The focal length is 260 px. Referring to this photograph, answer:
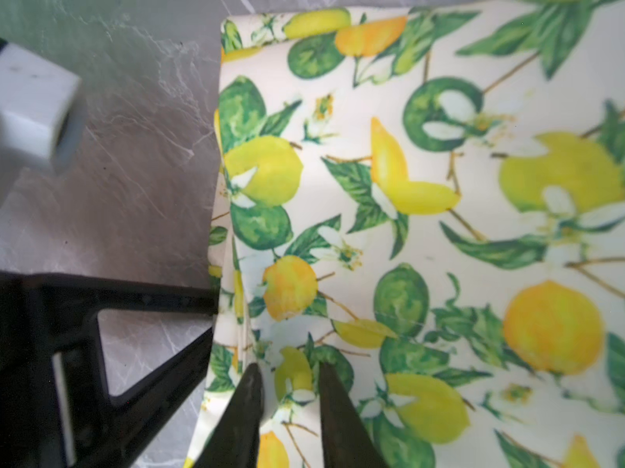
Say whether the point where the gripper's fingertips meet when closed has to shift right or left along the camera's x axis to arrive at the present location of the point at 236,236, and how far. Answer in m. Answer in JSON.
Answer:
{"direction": "left", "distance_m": 0.023}

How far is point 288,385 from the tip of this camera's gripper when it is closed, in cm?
1.1

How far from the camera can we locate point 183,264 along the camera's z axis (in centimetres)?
14.0

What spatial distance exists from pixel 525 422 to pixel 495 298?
0.039 meters

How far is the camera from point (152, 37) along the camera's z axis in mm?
139

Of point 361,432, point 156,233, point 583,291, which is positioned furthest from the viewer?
point 156,233

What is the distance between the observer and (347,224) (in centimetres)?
9.7

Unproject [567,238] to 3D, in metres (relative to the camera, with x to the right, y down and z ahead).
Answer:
(0.077, 0.001, 0.087)

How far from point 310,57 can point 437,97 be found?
4.6 cm

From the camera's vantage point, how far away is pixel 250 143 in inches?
3.91

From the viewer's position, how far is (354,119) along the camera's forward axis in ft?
0.306

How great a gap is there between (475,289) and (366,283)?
0.035 metres

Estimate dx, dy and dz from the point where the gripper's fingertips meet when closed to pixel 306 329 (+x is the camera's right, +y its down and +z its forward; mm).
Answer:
(5, -14, 7)

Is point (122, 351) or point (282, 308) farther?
point (122, 351)

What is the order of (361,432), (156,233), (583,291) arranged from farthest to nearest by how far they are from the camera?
(156,233) → (583,291) → (361,432)

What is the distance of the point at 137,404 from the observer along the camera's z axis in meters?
0.086

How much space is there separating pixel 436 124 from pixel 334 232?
0.047 meters

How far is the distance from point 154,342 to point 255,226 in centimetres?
10.1

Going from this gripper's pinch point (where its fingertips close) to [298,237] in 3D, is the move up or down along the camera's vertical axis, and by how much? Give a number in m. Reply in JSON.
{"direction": "up", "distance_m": 0.048}

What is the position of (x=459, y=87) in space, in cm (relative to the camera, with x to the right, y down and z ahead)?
(4.7, -4.4, 8.8)

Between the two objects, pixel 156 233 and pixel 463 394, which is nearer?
pixel 463 394

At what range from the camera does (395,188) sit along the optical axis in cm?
9.3

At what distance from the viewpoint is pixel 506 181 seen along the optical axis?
3.47 inches

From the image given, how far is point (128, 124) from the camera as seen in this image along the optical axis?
14.4 centimetres

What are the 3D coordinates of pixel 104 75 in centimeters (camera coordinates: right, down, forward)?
(-12.6, -8.9, 14.6)

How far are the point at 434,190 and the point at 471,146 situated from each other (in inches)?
0.65
